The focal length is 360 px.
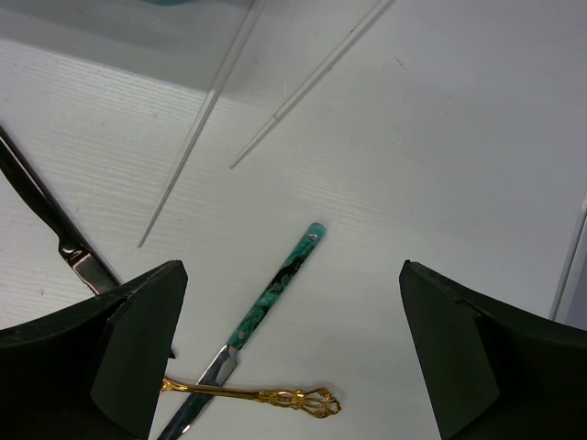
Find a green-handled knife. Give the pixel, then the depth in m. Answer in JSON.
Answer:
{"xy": [275, 286], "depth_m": 0.275}

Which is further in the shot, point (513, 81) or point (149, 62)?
point (513, 81)

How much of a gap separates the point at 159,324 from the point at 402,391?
0.245m

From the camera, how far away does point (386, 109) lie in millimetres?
276

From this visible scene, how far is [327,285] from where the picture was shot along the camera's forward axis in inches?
11.18

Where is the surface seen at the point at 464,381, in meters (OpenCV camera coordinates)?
(0.045, 0.042, 0.092)

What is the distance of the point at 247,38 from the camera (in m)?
0.264

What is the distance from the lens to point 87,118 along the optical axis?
10.29 inches

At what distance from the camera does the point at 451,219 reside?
28.7cm

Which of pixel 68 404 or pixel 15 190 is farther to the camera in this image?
pixel 15 190

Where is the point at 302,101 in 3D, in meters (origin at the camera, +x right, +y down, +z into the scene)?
(0.009, -0.088, 0.271)

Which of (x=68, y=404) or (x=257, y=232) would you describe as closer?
(x=68, y=404)

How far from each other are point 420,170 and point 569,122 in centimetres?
12.9

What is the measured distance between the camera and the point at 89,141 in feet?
0.862

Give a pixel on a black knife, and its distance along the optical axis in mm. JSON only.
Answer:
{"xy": [46, 215], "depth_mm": 263}

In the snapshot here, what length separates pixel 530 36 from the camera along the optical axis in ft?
0.918

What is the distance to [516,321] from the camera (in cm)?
8.1

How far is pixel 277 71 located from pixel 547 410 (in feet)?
0.840

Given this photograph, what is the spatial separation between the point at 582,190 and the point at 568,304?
97 mm
